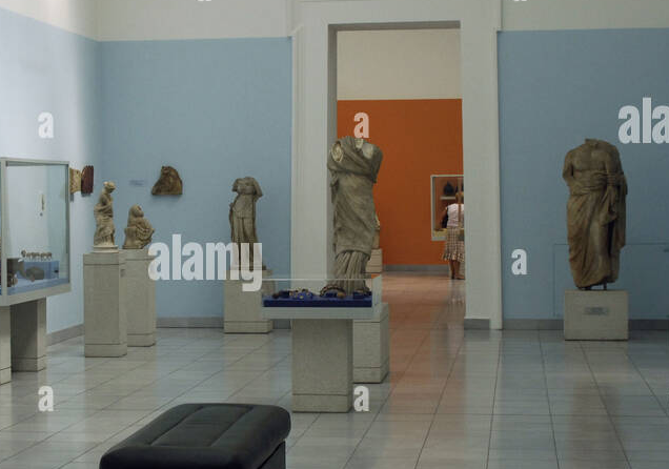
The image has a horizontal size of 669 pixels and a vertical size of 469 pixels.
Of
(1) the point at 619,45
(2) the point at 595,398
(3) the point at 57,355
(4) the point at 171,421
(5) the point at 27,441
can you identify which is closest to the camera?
(4) the point at 171,421

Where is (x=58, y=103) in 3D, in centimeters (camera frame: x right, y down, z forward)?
(-359, -171, 1755)

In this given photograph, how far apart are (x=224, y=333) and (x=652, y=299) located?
5.76 metres

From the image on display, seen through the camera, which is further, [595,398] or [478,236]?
[478,236]

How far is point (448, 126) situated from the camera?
98.3 feet

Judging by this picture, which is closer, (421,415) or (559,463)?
(559,463)

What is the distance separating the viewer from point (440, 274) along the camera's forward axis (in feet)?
97.9

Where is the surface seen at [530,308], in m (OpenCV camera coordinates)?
(2.69, 1.03, 18.99)

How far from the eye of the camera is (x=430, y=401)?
12.0 meters

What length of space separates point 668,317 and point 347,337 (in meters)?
8.38

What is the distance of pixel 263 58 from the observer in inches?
763

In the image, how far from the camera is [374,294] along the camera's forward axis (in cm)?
1198

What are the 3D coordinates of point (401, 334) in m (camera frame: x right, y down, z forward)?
(0.87, 1.31, 17.79)

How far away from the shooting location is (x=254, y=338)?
17.7 m

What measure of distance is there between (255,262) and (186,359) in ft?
11.8

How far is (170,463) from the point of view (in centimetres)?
683

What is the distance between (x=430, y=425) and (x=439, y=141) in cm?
1963

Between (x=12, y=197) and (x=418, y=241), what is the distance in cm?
1793

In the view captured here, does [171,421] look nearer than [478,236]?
Yes

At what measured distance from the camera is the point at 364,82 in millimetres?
30076

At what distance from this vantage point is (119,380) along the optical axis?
13.4 m

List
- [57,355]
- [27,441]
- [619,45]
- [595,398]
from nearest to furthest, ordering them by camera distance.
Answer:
[27,441] → [595,398] → [57,355] → [619,45]

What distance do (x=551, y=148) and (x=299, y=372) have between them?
8594mm
